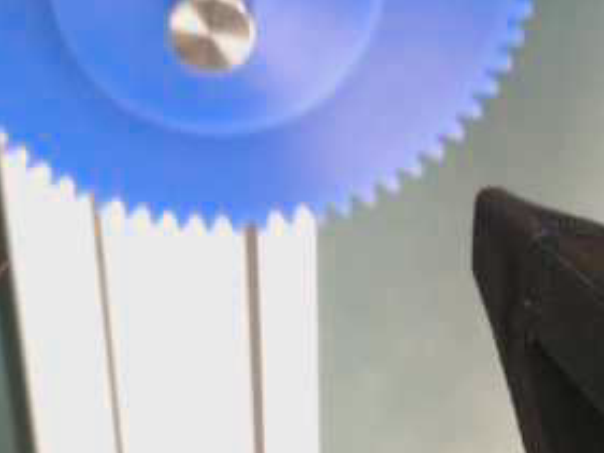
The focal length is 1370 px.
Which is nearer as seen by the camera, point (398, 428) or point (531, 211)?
point (531, 211)

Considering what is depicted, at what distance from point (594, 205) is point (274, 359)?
0.254 feet

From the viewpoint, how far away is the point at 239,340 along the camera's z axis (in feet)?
0.96

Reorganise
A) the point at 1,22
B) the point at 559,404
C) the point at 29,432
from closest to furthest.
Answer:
the point at 559,404 < the point at 1,22 < the point at 29,432

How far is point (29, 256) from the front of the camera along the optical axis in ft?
0.92

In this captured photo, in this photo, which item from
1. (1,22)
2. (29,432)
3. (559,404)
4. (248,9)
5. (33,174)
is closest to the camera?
(559,404)

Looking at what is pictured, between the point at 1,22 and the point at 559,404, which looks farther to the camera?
the point at 1,22

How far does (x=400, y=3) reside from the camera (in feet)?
0.70

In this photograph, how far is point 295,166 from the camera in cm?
22.9

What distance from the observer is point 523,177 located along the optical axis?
11.66 inches

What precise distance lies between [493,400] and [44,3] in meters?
0.16

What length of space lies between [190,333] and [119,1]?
0.343ft

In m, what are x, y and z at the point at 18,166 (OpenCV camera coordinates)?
(-0.056, -0.012, 0.269)

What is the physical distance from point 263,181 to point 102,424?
0.319ft

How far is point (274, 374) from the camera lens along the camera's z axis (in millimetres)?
299

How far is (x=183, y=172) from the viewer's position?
22.9cm

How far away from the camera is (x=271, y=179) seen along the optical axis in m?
0.23

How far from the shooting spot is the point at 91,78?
8.35 inches

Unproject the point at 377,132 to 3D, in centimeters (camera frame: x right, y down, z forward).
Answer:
(1.2, -1.6, 22.6)

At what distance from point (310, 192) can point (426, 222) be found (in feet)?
0.24

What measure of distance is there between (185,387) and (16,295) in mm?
42

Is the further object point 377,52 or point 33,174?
point 33,174

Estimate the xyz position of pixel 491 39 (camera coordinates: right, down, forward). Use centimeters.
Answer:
(3.0, -3.0, 21.8)
